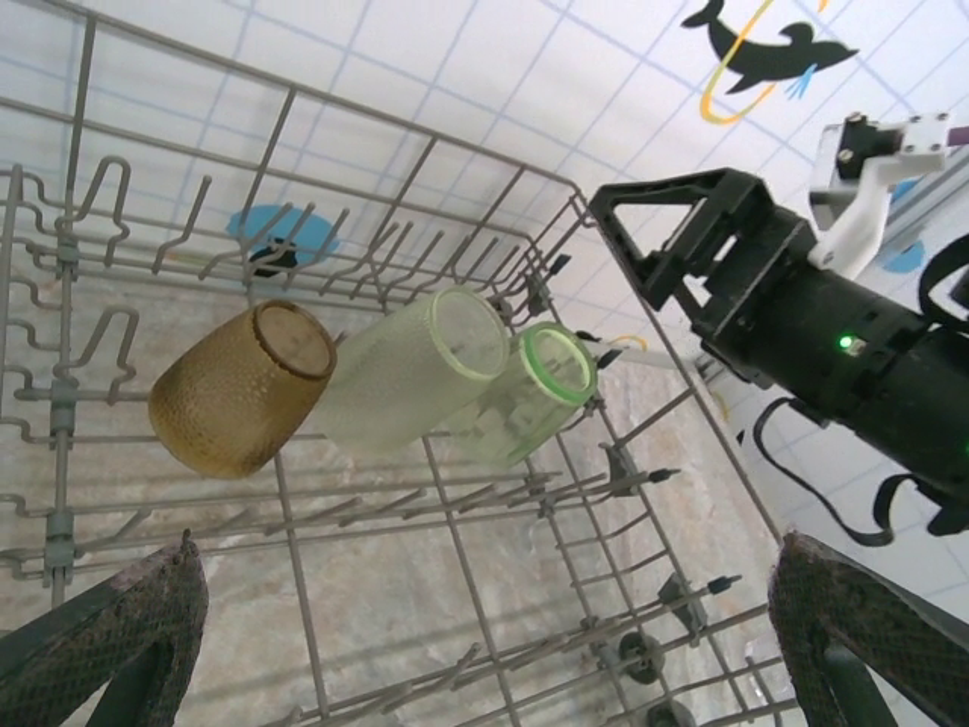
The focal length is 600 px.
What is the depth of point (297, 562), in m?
0.334
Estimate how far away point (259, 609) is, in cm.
33.4
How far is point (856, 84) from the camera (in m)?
0.533
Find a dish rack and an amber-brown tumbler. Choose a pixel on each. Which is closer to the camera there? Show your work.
Dish rack: at (153, 271), depth: about 41.1 cm
Amber-brown tumbler: at (236, 394), depth: about 28.4 cm
Comparison: 28.4 < 41.1
Answer: amber-brown tumbler
